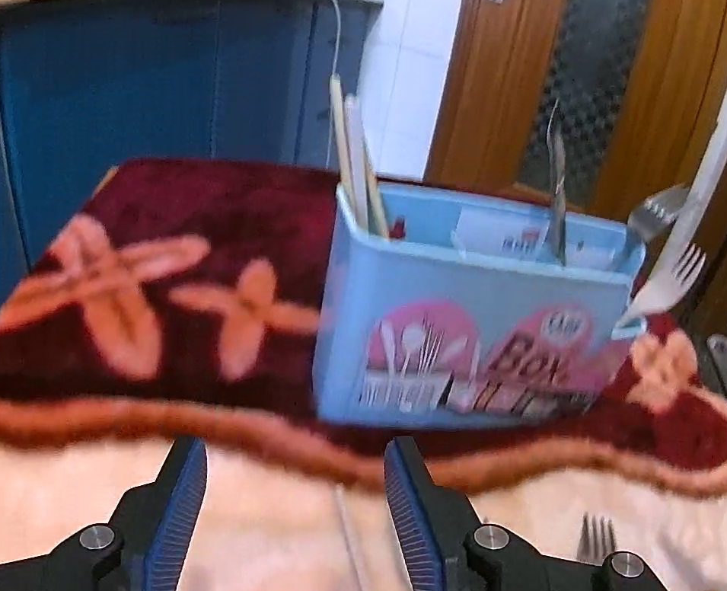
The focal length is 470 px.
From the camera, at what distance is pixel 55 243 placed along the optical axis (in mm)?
301

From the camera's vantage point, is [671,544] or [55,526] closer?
[55,526]

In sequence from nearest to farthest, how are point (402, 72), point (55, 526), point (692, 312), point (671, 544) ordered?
point (55, 526)
point (671, 544)
point (692, 312)
point (402, 72)

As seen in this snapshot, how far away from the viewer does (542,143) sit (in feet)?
4.35

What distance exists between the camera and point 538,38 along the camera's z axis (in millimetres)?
1156

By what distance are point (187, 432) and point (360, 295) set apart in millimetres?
106

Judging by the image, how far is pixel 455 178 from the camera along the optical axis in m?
1.47

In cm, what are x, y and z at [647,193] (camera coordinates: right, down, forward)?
(91.3, -33.0, 128.0)

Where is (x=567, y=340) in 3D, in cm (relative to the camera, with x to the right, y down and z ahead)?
(10.5, 2.1, 22.5)

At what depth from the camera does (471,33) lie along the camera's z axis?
47.69 inches

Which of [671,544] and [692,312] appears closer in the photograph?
[671,544]

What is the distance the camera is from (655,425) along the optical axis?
0.912 feet

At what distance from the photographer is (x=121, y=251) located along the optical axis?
0.31 metres

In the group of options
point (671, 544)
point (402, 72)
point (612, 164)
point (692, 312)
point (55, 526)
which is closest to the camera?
point (55, 526)

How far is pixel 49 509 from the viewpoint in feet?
0.51

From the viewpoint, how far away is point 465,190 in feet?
1.76

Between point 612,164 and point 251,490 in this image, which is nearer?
point 251,490

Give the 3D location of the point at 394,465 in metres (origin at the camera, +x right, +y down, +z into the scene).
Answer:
(0.008, 0.041, 0.108)

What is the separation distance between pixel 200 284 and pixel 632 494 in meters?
0.31

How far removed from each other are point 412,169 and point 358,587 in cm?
155.0

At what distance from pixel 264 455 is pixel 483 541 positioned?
0.15 meters

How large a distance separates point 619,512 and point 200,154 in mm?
925

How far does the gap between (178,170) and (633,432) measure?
456 millimetres
